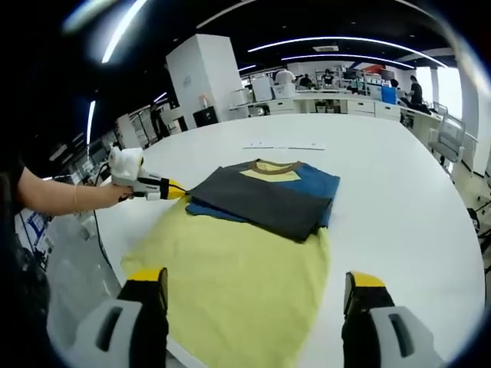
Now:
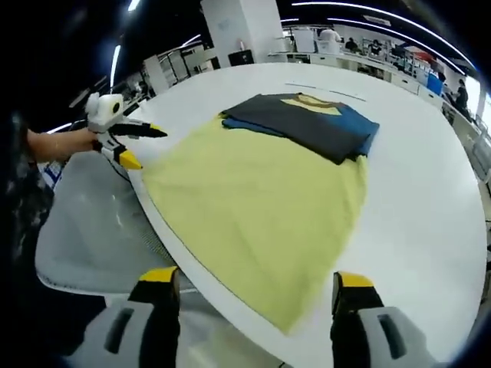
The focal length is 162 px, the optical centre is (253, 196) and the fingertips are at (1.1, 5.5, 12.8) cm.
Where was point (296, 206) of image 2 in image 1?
[262, 297]
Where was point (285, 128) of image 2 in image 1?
[245, 211]
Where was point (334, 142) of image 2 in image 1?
[295, 218]
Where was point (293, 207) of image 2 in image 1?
[259, 299]
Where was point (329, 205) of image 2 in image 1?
[293, 290]
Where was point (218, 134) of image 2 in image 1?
[183, 223]
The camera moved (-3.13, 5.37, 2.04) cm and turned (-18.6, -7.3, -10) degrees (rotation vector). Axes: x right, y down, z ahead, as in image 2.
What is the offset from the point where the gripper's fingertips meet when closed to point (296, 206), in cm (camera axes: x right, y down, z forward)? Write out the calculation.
Same point in image 1: (262, 297)
Lens distortion: too large to triangulate
Depth by eye ~ 17.8 cm
Right of the camera = (x - centre x) * depth / focal length = (296 - 253) * 17.8 / 162 = 4.7 cm
Down from the camera = (y - centre y) * depth / focal length = (206 - 196) * 17.8 / 162 = 1.1 cm
Offset = (right, down, depth) - fingertips = (4.7, 1.1, 17.8) - (1.1, 5.5, 12.8) = (3.6, -4.4, 5.0) cm
Is that point where the fingertips would close? no
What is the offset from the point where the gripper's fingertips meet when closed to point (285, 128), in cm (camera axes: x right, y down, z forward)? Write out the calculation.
Same point in image 1: (245, 211)
Lens distortion: too large to triangulate
Depth by eye ~ 27.0 cm
Right of the camera ~ 5.7 cm
Down from the camera ~ -12.2 cm
Offset = (right, down, depth) - fingertips = (5.7, -12.2, 27.0) - (1.1, 5.5, 12.8) = (4.6, -17.7, 14.2) cm
Is that point where the fingertips would close? no
